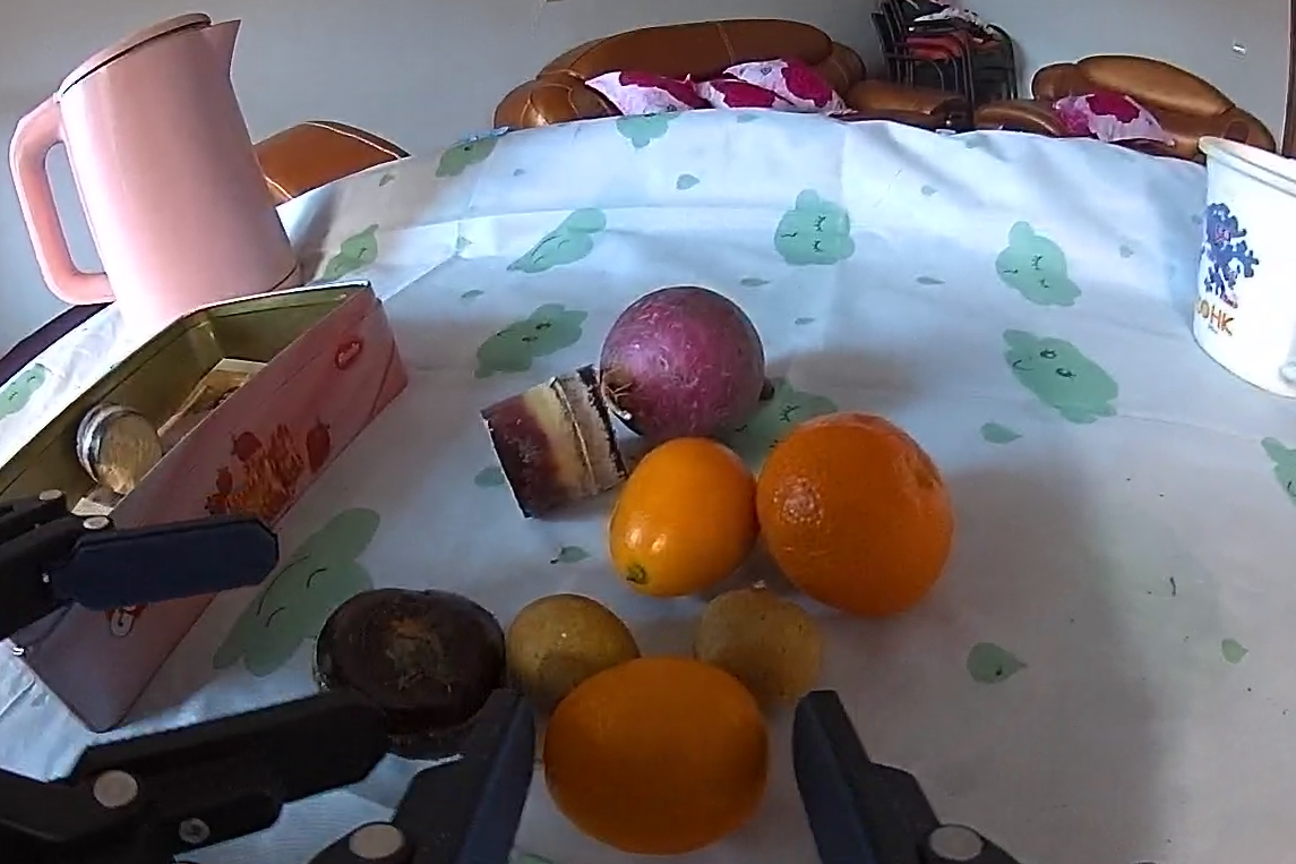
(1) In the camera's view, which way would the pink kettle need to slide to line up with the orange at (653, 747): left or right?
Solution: right
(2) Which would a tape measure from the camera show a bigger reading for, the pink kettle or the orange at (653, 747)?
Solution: the pink kettle
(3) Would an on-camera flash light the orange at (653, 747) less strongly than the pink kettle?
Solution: no
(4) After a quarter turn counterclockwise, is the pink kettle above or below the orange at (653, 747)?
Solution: below
